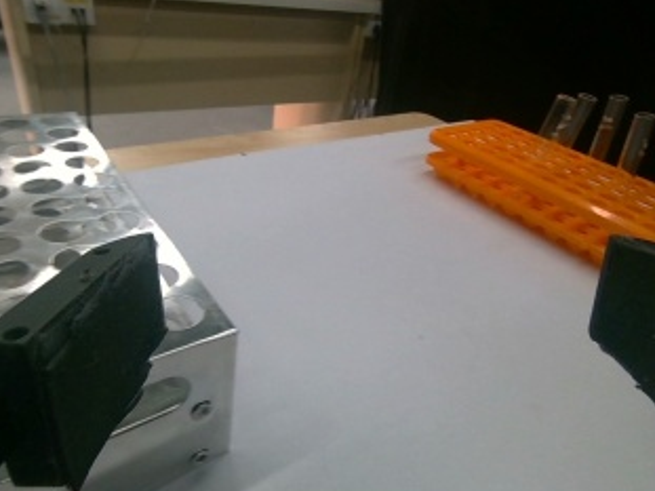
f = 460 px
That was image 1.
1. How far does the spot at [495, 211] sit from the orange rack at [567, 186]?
approx. 69mm
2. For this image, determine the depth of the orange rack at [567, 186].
approx. 396mm
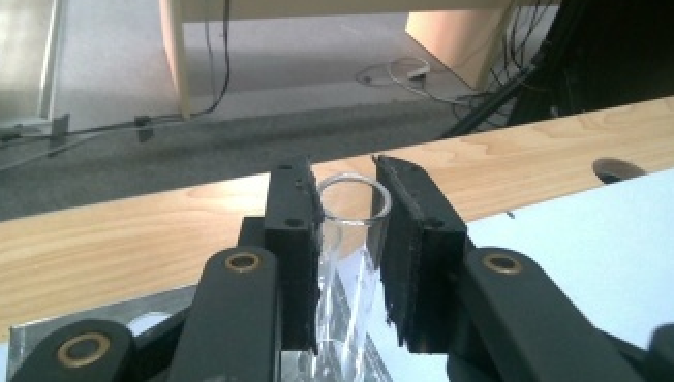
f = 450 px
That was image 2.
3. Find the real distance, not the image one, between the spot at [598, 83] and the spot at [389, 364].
approx. 1407mm
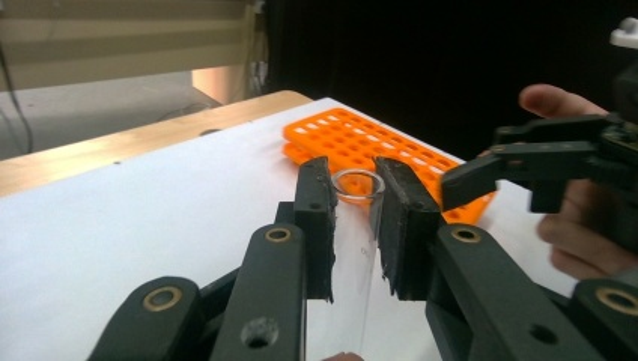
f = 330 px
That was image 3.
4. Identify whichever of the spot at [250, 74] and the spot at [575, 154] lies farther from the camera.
the spot at [250, 74]
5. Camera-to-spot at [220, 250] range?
approx. 295mm
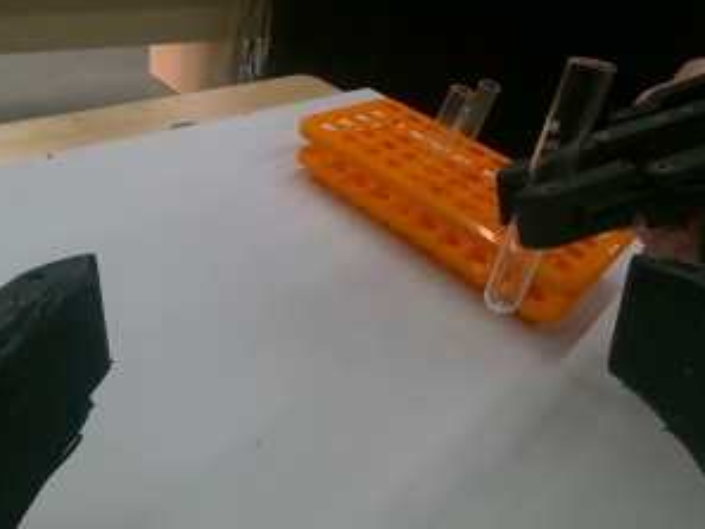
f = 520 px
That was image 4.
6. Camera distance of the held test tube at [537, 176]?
approx. 189mm
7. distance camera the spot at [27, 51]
approx. 1353mm
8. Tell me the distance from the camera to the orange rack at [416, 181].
approx. 383mm
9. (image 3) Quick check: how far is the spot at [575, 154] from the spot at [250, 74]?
approx. 1883mm
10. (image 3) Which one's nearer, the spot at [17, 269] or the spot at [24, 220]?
the spot at [17, 269]
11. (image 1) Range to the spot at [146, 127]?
approx. 2298mm
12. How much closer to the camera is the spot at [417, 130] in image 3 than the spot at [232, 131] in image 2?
252mm
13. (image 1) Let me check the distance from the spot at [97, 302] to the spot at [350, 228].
approx. 311mm
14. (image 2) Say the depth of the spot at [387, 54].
approx. 2038mm
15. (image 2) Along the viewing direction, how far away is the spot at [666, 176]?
approx. 362mm
